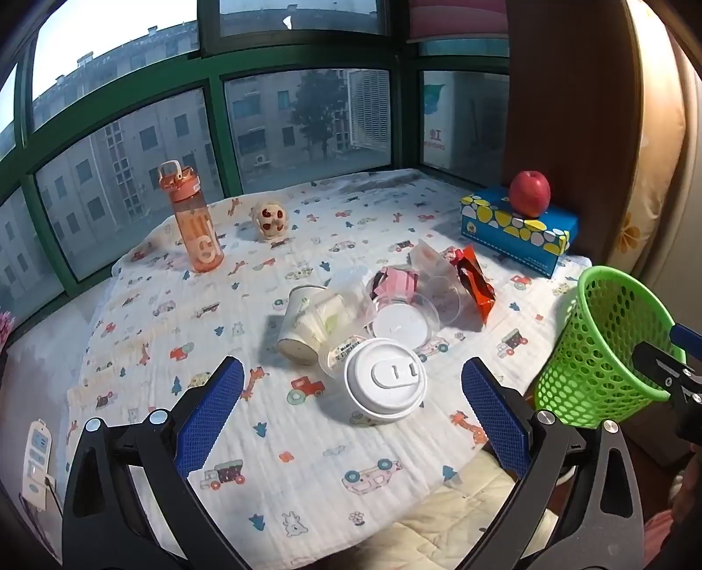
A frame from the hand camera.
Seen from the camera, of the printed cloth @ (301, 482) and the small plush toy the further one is the small plush toy.
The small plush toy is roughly 3 inches across.
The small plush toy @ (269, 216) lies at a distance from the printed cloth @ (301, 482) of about 19 inches.
